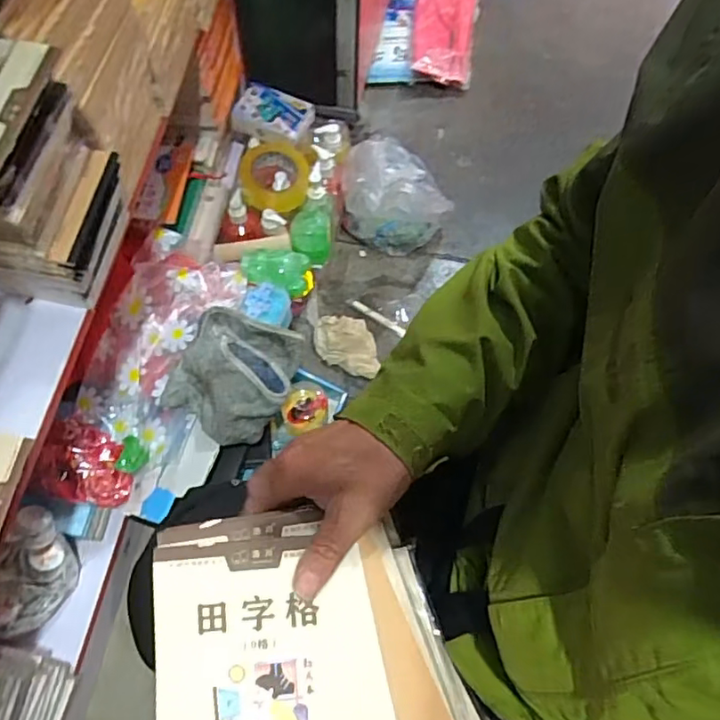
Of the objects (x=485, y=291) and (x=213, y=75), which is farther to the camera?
(x=213, y=75)

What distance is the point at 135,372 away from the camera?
2.804ft

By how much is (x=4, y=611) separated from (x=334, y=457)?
60.5 cm

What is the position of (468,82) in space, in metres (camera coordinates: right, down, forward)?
(0.222, -0.577, 1.305)

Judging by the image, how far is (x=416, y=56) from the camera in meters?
1.307

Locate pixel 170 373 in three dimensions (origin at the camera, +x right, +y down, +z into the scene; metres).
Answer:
(-0.280, 0.021, 0.834)

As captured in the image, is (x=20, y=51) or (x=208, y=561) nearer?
(x=208, y=561)

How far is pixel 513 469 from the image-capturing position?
1.421 ft

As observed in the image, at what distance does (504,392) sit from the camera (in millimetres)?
423

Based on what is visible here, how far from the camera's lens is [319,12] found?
42.11 inches

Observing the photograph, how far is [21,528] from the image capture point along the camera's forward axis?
0.716 metres

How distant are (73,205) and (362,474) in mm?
409

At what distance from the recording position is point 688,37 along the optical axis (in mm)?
286

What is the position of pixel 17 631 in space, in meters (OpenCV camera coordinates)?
(-0.458, 0.362, 0.707)

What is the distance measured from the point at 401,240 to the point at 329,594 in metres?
0.839

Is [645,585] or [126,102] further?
[126,102]

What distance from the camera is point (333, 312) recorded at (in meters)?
1.094

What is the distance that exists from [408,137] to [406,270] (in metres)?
0.321

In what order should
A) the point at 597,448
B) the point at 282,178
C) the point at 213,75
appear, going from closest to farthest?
1. the point at 597,448
2. the point at 213,75
3. the point at 282,178

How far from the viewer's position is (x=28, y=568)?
2.330 ft

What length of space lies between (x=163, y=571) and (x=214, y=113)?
2.730ft

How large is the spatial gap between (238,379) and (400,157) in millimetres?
534

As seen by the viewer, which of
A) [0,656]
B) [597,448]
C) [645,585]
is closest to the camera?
[645,585]
